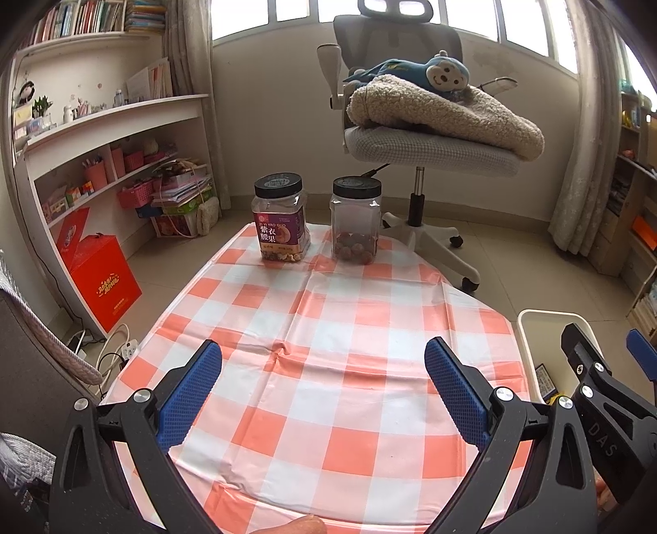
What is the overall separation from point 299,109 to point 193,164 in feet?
2.021

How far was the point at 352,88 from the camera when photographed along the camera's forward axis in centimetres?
62.1

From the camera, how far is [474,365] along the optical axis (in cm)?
30.0

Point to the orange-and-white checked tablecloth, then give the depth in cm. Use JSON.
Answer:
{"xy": [320, 321], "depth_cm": 39.5}

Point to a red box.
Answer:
(103, 275)

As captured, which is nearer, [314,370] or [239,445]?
[239,445]

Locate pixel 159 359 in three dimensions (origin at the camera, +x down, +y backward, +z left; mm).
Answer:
(140, -328, 264)

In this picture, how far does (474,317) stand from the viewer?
14.59 inches

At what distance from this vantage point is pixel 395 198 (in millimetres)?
1295

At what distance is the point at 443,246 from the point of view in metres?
0.810

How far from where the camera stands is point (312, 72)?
962 millimetres

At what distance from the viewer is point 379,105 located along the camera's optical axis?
451 millimetres

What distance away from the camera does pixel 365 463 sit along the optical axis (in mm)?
216

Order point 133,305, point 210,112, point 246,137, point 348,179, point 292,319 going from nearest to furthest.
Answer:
1. point 292,319
2. point 348,179
3. point 133,305
4. point 210,112
5. point 246,137

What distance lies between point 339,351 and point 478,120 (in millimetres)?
566

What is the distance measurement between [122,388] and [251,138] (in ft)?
4.312

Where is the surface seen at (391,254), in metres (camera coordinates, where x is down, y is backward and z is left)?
(-0.038, -0.533, -0.147)

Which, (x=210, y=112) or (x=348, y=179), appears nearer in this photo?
(x=348, y=179)

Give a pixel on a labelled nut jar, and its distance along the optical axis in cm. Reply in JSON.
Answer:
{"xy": [281, 218], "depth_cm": 46.2}

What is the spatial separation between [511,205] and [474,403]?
1.554 metres
